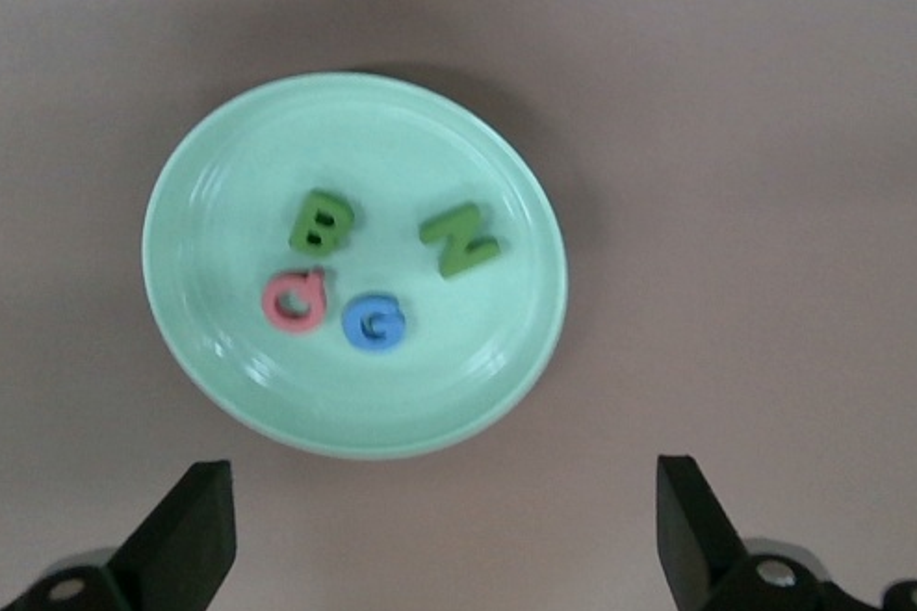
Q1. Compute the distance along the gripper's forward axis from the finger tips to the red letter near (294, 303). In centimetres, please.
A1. ~20.1cm

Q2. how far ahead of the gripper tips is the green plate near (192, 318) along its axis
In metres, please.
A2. ~0.192m

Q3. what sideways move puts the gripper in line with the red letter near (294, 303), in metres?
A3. left by 0.088m

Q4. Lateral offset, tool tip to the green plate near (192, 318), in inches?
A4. left by 5.4in

